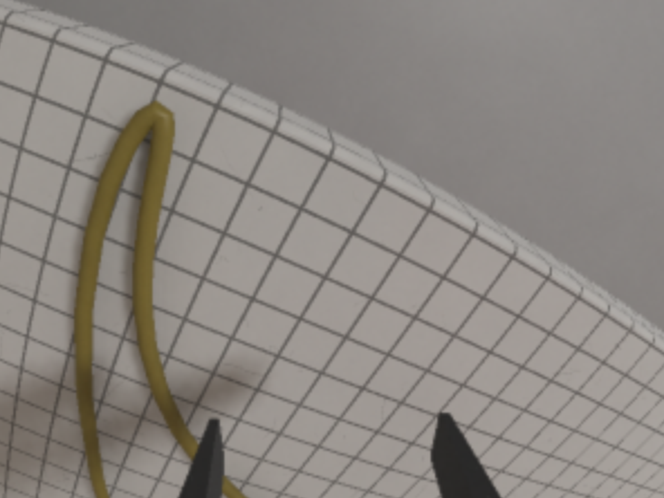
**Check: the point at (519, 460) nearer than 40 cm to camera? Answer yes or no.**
Yes

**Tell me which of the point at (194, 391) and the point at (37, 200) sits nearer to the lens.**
The point at (37, 200)

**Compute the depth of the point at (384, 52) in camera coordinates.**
89.9 cm

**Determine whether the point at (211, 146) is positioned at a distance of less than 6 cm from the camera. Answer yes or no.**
No

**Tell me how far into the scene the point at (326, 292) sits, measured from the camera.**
17.6 cm

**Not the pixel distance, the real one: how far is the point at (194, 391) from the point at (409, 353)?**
8.4 cm

